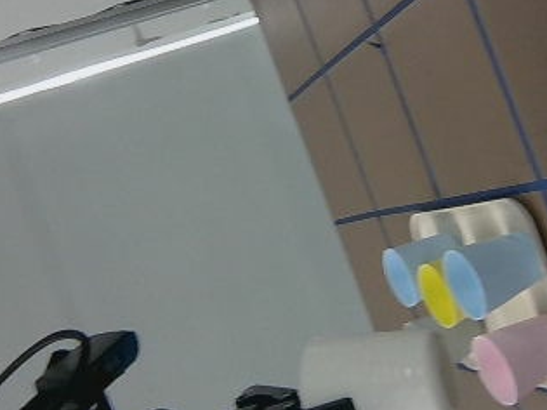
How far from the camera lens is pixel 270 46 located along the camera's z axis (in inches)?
56.93

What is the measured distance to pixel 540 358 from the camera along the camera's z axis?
2.647 ft

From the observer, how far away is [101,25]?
4.691ft

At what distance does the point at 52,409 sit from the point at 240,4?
1.083 metres

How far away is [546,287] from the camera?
2.705ft

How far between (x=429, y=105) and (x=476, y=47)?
0.156 m

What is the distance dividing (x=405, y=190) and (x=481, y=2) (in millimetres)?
389

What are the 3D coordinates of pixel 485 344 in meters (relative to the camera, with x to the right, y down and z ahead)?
(0.220, 0.146, 0.830)

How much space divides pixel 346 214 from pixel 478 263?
590 mm

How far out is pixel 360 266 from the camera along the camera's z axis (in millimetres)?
1414

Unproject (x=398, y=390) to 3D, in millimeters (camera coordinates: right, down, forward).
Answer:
(73, 108, 473)

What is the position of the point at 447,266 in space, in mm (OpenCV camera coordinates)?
(184, 66, 844)

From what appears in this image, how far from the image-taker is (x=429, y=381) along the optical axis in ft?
1.538

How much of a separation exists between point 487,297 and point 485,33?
264 millimetres

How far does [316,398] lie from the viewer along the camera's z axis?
496 millimetres

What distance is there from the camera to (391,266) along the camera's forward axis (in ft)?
3.277

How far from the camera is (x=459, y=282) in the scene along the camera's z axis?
2.722 ft
